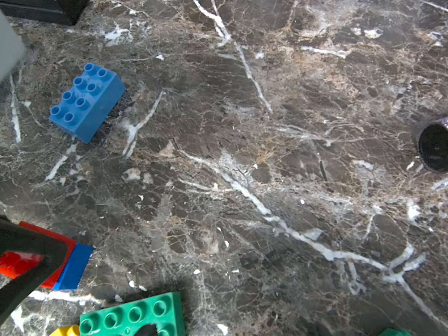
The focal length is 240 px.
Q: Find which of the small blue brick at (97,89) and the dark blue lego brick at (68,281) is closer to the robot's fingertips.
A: dark blue lego brick
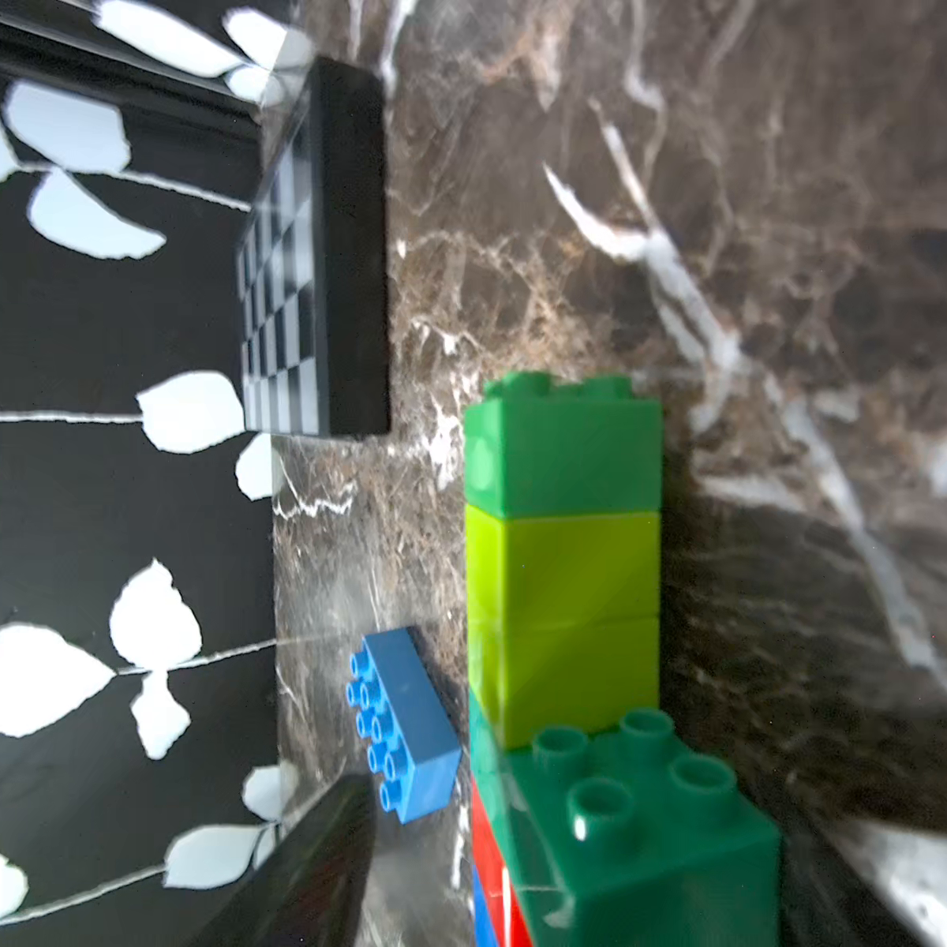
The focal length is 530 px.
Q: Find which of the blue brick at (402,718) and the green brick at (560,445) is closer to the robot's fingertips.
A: green brick
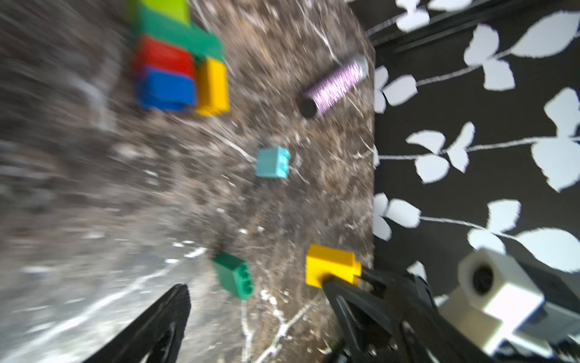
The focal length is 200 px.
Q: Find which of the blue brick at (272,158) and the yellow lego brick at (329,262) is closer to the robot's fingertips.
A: yellow lego brick
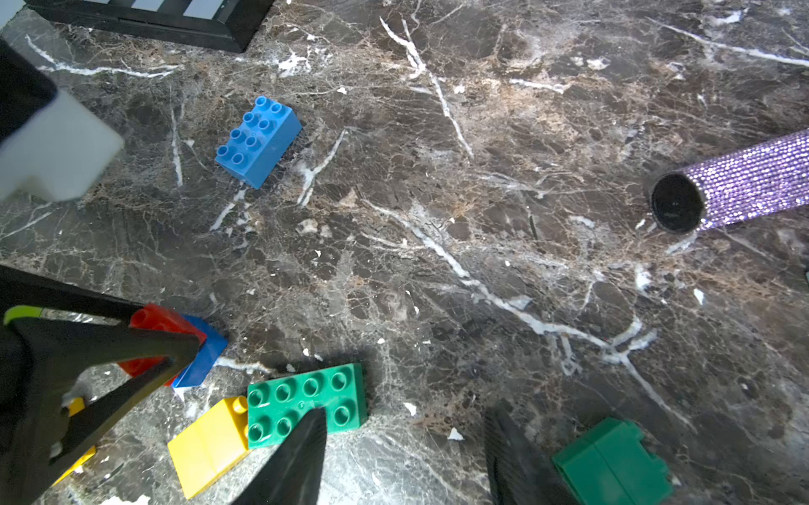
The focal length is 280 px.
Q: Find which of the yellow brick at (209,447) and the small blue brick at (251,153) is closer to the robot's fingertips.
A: yellow brick
